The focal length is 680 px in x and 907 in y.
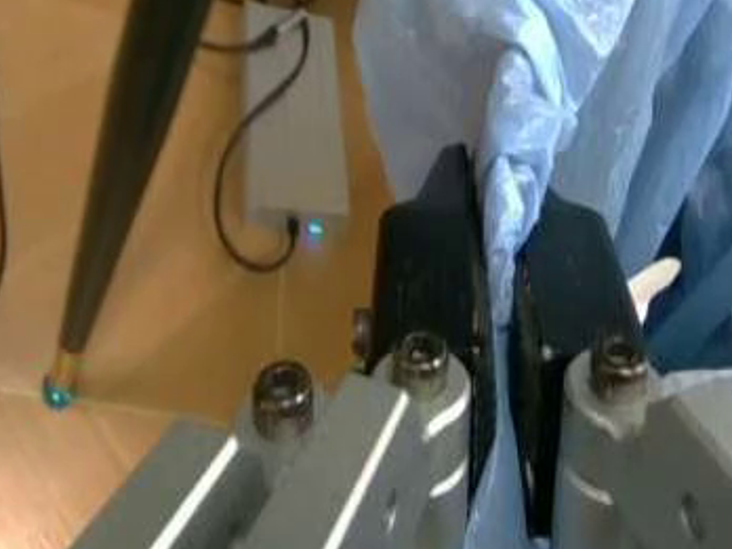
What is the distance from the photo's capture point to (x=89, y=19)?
91.4 cm

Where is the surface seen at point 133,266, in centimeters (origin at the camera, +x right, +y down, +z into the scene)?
(-27.5, -1.0, 84.0)

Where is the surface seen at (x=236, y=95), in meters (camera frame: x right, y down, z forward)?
(-0.179, -0.189, 0.958)

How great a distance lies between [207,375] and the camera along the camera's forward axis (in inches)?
32.71

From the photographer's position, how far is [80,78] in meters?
0.887

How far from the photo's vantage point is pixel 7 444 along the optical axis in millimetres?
741

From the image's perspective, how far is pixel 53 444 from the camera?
29.71 inches

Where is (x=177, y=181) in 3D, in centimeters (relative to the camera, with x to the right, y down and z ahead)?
(-23.9, -9.1, 89.1)

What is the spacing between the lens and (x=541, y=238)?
10.9 centimetres

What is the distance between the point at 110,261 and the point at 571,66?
543 mm

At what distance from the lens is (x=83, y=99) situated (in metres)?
0.880

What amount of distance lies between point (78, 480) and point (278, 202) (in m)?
0.325

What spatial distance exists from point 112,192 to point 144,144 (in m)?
0.053

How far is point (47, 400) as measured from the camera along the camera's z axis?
76.5 cm

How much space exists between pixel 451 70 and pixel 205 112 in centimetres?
85.7

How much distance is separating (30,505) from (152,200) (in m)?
0.290

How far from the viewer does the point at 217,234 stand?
87.7 cm

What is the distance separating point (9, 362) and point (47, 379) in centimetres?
4.0
